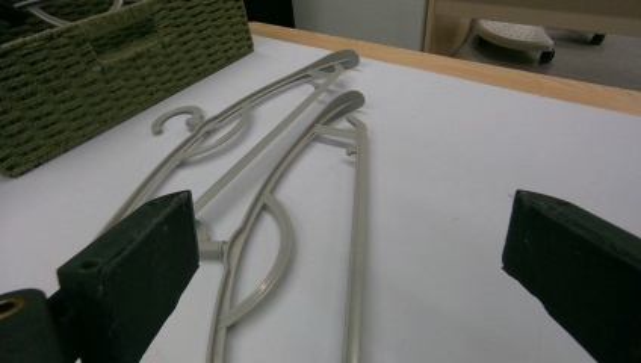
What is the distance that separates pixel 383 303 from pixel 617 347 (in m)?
0.162

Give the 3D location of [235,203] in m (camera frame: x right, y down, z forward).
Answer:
(-0.078, 0.020, 0.301)

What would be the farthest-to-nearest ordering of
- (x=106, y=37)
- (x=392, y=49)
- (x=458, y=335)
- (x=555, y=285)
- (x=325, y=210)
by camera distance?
(x=392, y=49) → (x=106, y=37) → (x=325, y=210) → (x=458, y=335) → (x=555, y=285)

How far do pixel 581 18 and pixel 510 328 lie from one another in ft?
4.508

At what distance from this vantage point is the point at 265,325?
0.216m

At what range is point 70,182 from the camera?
351 millimetres

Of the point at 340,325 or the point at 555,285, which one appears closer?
the point at 555,285

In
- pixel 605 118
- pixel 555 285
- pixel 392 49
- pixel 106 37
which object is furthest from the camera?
pixel 392 49

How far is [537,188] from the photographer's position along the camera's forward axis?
0.273 metres

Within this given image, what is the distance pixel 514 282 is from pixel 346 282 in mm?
112

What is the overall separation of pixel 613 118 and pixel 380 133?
0.757ft

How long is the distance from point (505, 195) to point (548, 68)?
1669mm

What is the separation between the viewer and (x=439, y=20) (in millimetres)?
1443

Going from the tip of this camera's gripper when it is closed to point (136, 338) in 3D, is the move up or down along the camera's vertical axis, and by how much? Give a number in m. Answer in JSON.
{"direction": "down", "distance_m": 0.026}

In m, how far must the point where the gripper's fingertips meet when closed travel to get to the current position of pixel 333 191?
0.186

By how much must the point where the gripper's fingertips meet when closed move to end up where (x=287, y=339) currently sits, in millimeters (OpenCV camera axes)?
(-29, 94, 96)

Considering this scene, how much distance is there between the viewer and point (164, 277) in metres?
0.076

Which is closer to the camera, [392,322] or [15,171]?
[392,322]

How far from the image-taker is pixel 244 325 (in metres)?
0.218

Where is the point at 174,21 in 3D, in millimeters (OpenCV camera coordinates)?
(-193, -212, 433)

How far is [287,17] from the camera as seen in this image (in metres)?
1.503

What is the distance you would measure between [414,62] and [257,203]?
34.6cm

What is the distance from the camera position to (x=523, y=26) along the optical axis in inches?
63.81

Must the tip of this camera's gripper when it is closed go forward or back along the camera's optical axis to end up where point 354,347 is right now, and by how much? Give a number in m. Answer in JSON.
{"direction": "forward", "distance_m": 0.086}

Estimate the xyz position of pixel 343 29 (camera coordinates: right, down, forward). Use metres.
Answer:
(0.119, -0.752, 1.623)

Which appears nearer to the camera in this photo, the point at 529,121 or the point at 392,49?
the point at 529,121

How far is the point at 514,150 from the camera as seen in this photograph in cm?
31.0
